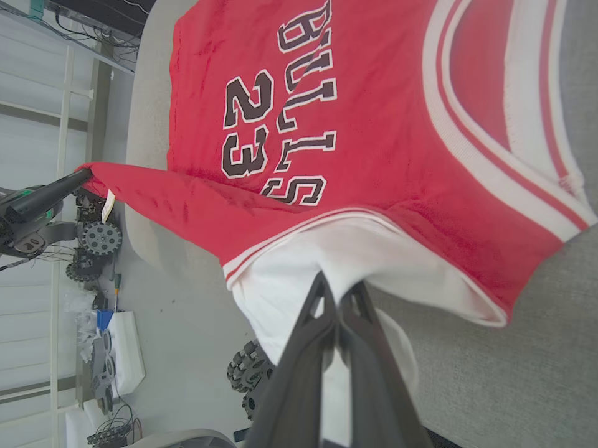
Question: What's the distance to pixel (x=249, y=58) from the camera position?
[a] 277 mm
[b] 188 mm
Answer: a

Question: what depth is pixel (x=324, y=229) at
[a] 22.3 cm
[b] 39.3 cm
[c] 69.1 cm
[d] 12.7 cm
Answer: d

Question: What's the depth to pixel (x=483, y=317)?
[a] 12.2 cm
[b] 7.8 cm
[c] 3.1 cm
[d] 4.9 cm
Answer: a

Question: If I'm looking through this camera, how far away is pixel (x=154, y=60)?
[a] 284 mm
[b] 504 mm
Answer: b

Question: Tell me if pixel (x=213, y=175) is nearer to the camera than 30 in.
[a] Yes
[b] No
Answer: a

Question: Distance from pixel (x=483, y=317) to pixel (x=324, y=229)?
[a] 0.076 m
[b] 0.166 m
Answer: a

